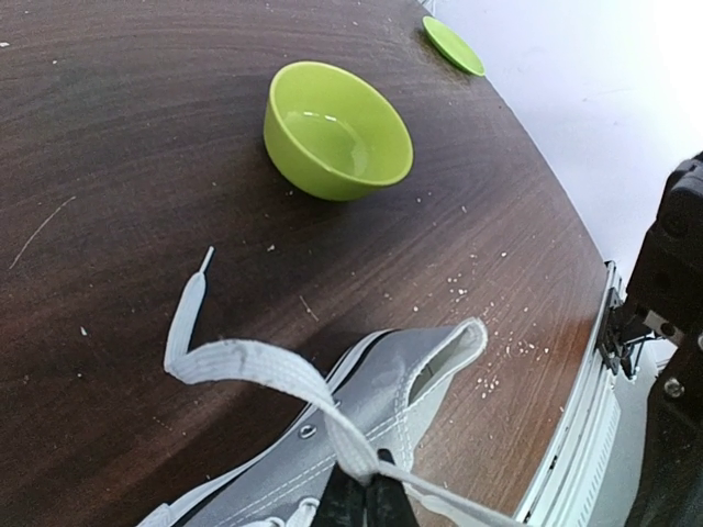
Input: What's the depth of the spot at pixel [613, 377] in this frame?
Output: about 18.0 inches
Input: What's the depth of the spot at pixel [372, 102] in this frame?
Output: about 10.7 inches
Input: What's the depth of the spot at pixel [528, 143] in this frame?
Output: about 23.8 inches
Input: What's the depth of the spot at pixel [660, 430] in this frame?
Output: about 2.8 inches
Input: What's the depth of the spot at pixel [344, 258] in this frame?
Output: about 10.0 inches
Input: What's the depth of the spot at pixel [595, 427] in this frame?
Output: about 14.9 inches
